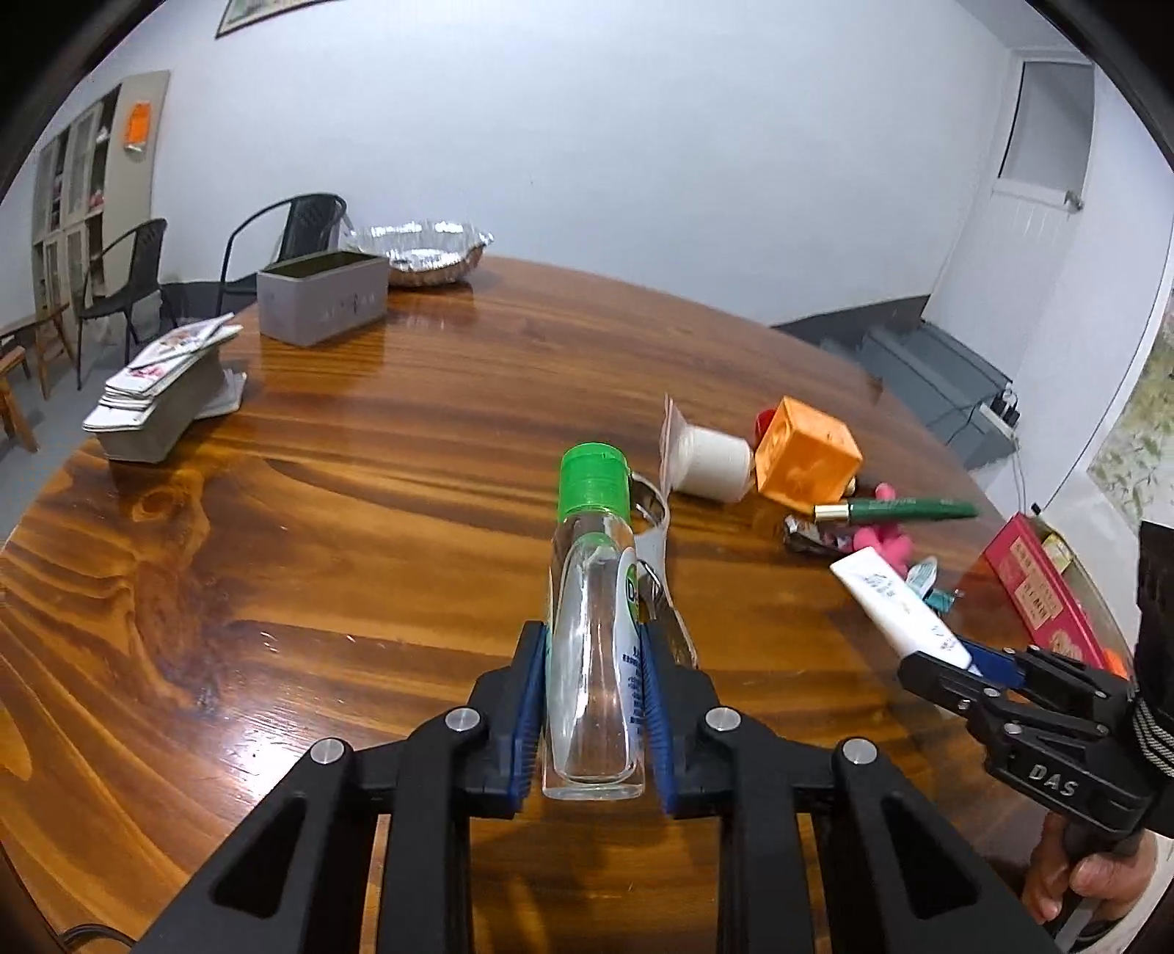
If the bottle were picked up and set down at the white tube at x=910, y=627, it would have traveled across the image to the right.
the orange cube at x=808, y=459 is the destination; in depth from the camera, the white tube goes farther
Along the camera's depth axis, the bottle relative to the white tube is closer.
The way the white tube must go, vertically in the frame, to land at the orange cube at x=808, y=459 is up.
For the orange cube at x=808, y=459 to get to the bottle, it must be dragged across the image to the left.
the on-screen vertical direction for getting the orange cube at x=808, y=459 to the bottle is down
